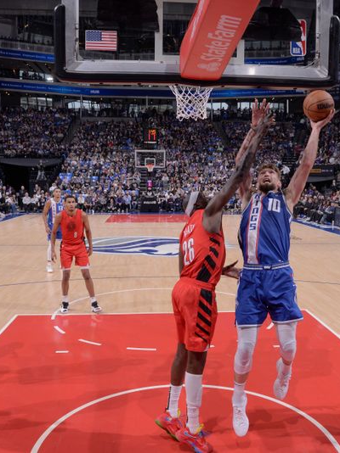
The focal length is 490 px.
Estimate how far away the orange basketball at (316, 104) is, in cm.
449.2
